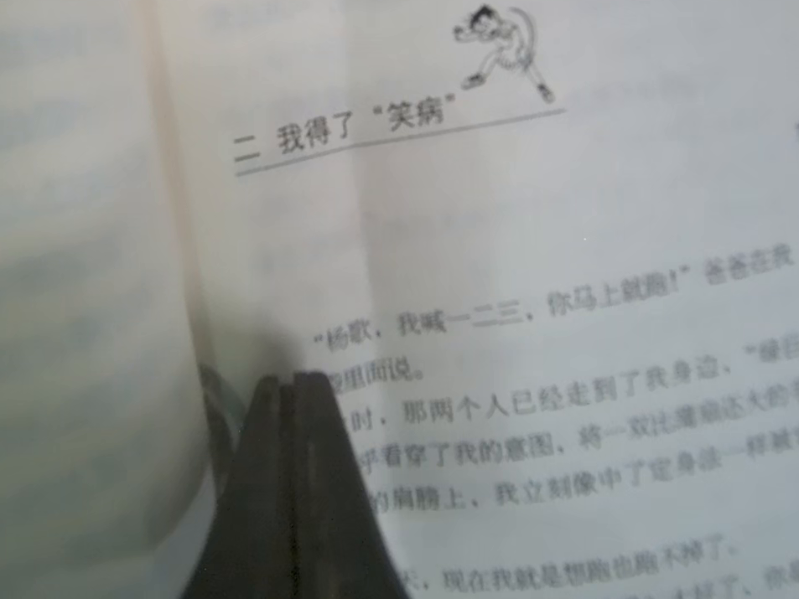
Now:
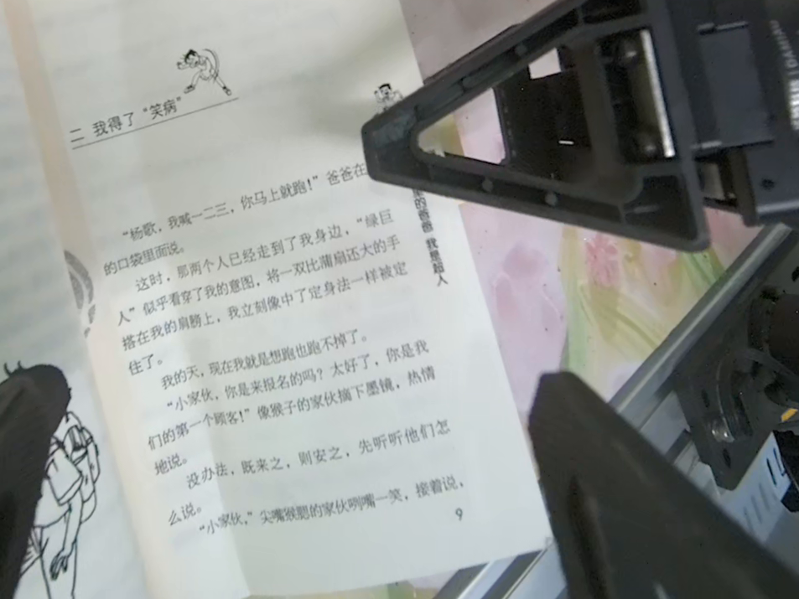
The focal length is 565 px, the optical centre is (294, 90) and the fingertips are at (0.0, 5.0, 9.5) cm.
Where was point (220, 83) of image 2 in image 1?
[533, 77]
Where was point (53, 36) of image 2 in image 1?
out of view
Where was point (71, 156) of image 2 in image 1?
[231, 187]
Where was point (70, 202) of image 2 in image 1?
[219, 273]
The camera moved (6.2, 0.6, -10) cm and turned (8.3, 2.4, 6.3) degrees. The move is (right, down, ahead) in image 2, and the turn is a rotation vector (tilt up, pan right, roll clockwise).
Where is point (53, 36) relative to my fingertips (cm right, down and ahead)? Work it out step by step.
Same point in image 1: out of view, so can't triangulate
Estimated depth ≈ 19.3 cm
Right of the camera = (x - centre x) * depth / focal length = (53 - 294) * 19.3 / 565 = -8.2 cm
Down from the camera = (y - centre y) * depth / focal length = (36 - 90) * 19.3 / 565 = -1.8 cm
From the fingertips = (right, down, depth) - fingertips = (-8.2, -1.8, 19.3) - (0.0, 5.0, 9.5) = (-8.2, -6.8, 9.8) cm
Would the fingertips close on that exact spot? no
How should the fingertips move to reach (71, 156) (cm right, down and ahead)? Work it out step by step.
Same point in image 1: (231, 187)
Lens distortion: small
Corrected for the turn = (231, 187) rotated by (-8.3, -2.4, -6.3) degrees = (220, 283)
Disparity in x = 220 - 71 = 149 px
Pixels from centre = 220 - 294 = -74 px
Depth = (focal length * move right - pixels from centre * move ahead) / disparity = (565 * 6.2 - (-74) * (-10)) / 149 = (3503 - 740) / 149 = 2763 / 149 = 18.5 cm
Right of the camera ≈ -7.3 cm
Down from the camera ≈ 2.0 cm
From the fingertips = (right, down, depth) - fingertips = (-7.3, 2.0, 18.5) - (0.0, 5.0, 9.5) = (-7.3, -3.0, 9.0) cm
Would the fingertips close on that exact spot? no
